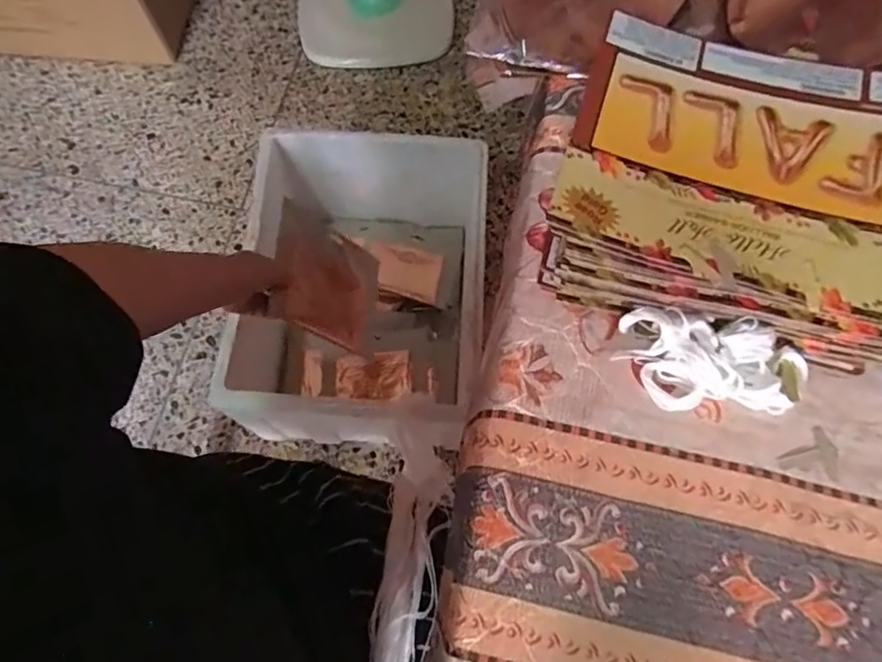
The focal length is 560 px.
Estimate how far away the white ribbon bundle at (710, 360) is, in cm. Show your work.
Opposite edges: (614, 354), (808, 379)
True size ≈ 11.0 cm
Size in the image = √((808 - 614)² + (379 - 354)²) = 196 px
Depth = focal length · true size / size in the image = 560 · 11.0 / 196 = 31.4 cm
